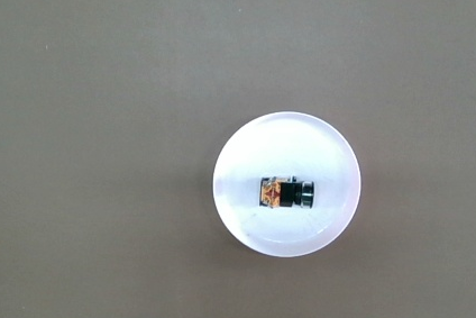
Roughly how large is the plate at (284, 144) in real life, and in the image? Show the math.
Actual size ≈ 18.4 cm
Edge pixels: (213, 184), (359, 184)
Size in pixels = 359 − 213 = 146 px
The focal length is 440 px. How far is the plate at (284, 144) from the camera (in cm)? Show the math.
Depth = focal length × actual size / size in pixels = 440 × 18.4 / 146 = 55.5 cm
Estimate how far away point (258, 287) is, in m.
0.591
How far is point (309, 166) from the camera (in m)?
0.557
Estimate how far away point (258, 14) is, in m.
0.524
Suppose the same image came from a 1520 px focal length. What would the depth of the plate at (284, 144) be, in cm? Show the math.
Depth = focal length × actual size / size in pixels = 1520 × 18.4 / 146 = 191.6 cm
